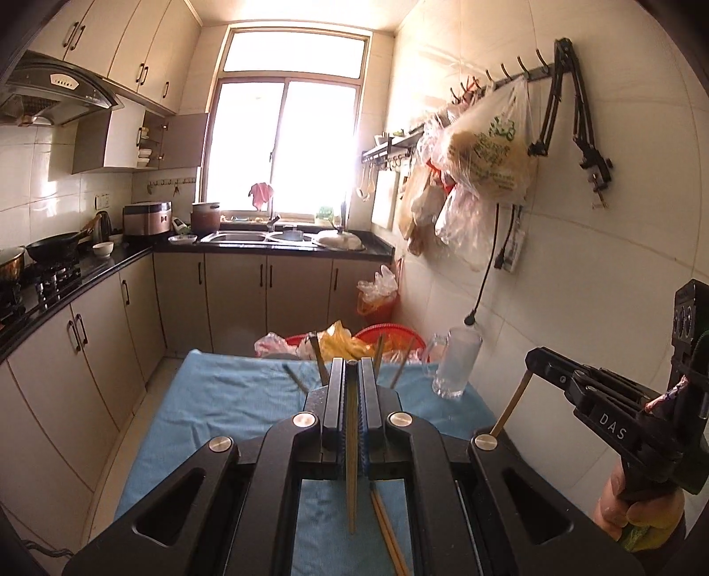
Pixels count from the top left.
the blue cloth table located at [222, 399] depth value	48 cm
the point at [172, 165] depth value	156 cm
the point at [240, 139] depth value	172 cm
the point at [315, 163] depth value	190 cm
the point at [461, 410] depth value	55 cm
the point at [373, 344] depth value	110 cm
